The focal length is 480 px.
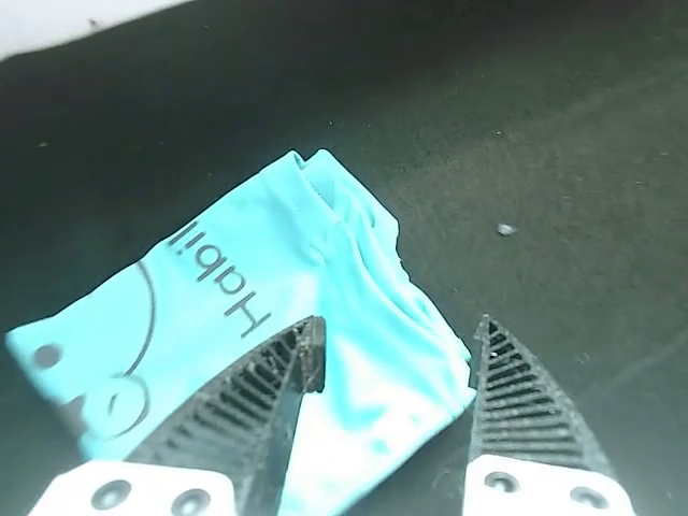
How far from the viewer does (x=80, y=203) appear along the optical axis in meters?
0.269

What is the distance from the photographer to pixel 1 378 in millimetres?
243

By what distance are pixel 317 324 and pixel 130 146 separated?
0.204 m

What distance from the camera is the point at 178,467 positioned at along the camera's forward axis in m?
0.082

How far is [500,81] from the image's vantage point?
295mm

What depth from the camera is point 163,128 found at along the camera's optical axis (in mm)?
282

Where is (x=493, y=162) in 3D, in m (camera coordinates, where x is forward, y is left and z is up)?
(0.279, -0.079, 0.055)

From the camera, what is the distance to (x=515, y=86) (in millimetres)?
294

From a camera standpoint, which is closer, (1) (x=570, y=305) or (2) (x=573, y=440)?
(2) (x=573, y=440)

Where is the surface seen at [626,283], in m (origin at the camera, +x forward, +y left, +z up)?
(0.260, -0.144, -0.013)

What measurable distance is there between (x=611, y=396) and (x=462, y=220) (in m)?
0.116

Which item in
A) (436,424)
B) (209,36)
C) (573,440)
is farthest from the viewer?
(209,36)

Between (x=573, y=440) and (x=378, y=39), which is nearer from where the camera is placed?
(x=573, y=440)

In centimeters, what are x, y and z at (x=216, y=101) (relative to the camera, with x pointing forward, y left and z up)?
(28.7, 8.2, 9.2)

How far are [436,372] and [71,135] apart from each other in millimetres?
242

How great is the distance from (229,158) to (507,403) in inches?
8.81

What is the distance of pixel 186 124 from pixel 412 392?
196 mm

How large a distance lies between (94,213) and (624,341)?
29.1cm

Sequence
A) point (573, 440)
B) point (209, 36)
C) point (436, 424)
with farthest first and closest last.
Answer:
point (209, 36) → point (436, 424) → point (573, 440)

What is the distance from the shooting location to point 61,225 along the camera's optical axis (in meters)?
0.266

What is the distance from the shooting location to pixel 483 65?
0.298m

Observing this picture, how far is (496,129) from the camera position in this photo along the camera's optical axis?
0.286 meters

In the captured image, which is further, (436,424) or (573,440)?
(436,424)
